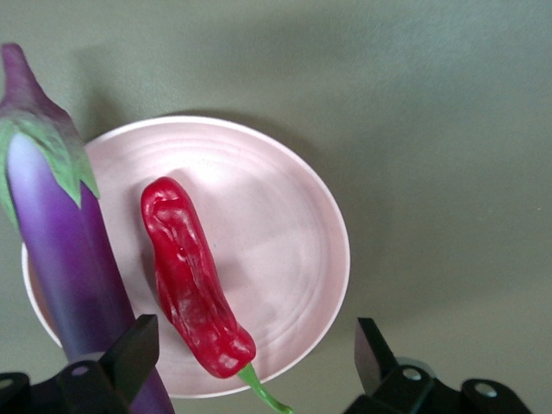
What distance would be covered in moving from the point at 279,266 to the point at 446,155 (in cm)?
14.1

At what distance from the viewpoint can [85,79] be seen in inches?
7.46

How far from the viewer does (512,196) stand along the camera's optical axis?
25.1 centimetres

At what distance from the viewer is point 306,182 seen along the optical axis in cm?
20.7

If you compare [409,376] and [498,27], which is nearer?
[409,376]

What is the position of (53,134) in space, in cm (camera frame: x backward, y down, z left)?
(-14.7, -3.4, 10.0)

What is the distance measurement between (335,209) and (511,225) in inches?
6.16

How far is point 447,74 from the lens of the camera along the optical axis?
8.45 inches

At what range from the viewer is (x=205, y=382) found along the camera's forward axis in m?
0.251

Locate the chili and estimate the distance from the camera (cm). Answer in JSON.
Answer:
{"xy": [191, 279], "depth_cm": 20.4}

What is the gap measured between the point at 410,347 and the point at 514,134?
188mm

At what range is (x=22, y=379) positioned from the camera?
0.331 feet

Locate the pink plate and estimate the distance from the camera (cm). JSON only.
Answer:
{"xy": [285, 224], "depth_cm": 22.7}

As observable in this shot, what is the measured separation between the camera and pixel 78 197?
0.158 metres

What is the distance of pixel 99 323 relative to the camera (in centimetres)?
17.3

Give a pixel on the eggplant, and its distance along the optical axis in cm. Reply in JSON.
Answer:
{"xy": [60, 242], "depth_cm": 15.7}

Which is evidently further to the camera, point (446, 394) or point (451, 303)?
point (451, 303)

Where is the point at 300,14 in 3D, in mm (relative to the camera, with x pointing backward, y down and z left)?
(-192, -114, -13)

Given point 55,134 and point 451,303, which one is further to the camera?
point 451,303
